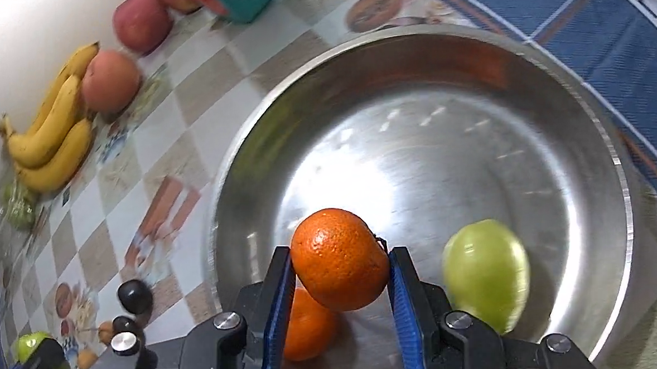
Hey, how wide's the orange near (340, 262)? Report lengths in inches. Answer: 1
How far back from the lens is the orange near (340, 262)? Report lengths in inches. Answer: 4
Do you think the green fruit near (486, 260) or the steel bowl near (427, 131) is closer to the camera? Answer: green fruit
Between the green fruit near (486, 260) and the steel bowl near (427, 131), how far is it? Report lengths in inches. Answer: 4
